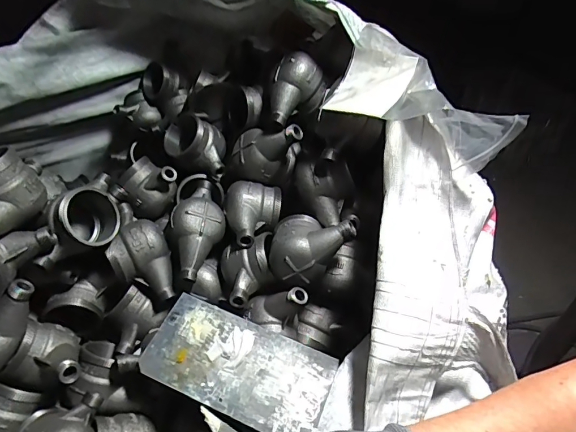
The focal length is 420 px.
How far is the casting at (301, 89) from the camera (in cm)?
66.6
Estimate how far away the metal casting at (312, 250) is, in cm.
60.7
